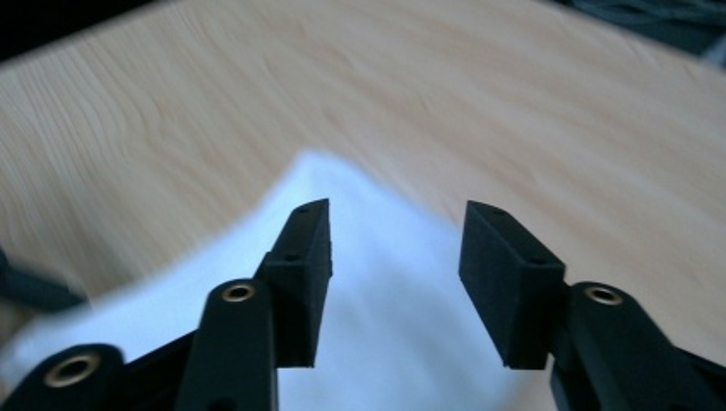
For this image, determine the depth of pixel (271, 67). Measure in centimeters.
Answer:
The depth is 32.3 cm.
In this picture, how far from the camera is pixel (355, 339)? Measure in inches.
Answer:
Its depth is about 7.3 in.
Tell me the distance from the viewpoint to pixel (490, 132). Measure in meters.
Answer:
The camera is 0.264 m from pixel (490, 132).
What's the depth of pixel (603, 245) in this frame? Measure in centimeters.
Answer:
Close to 20.9 cm.
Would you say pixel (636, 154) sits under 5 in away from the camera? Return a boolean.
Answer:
False
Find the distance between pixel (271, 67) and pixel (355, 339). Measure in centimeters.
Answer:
I'd say 24.4 cm.
